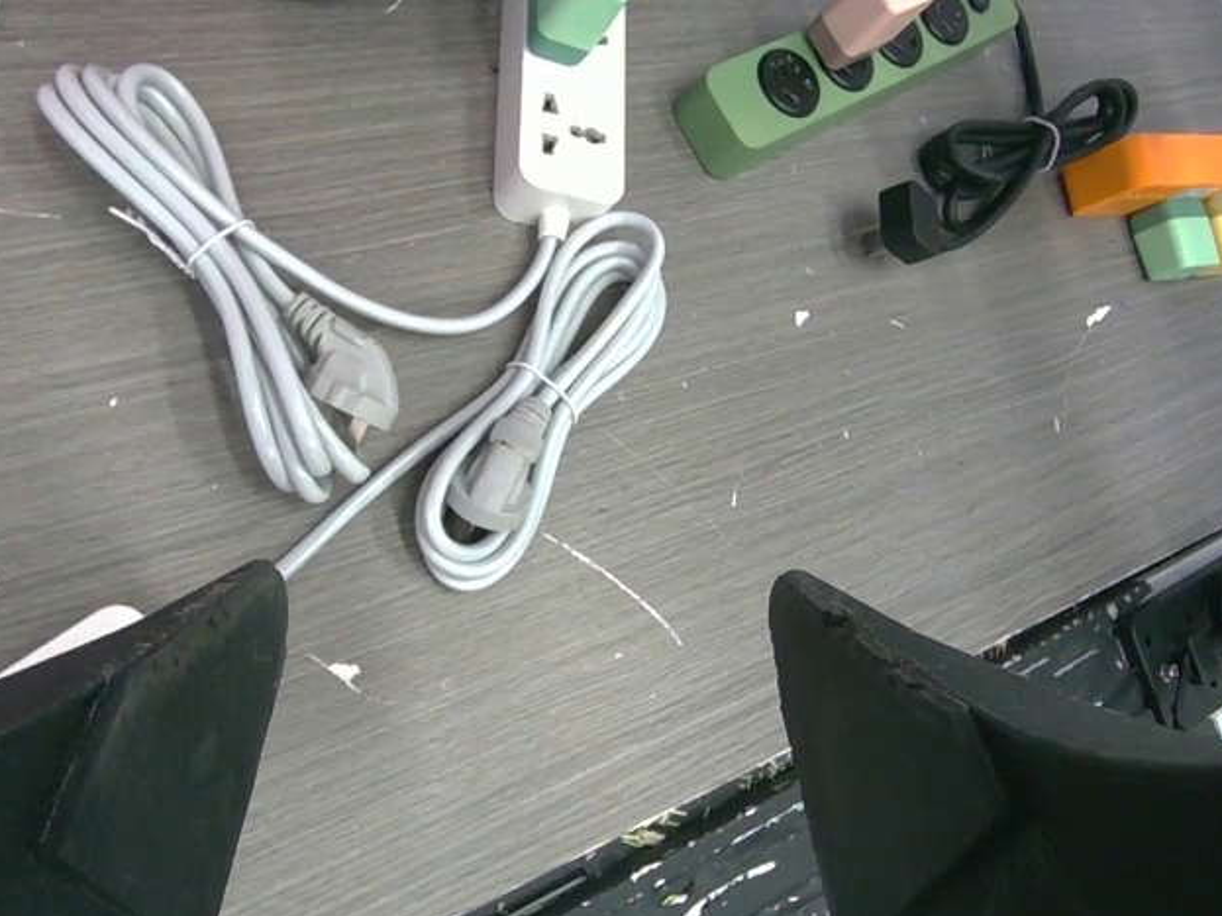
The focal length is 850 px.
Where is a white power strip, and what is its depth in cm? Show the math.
Pixel: (560, 146)
Endpoints: (499, 111), (625, 112)
Apparent span = √((625 − 499)² + (112 − 111)²) = 126 px
Actual span ≈ 5.5 cm
Distance = focal length × actual span / apparent span = 850 × 5.5 / 126 = 37.1 cm
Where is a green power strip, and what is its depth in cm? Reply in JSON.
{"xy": [767, 97], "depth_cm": 40.6}
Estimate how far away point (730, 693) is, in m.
0.37
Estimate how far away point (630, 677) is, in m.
0.36
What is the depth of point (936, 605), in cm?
42.8
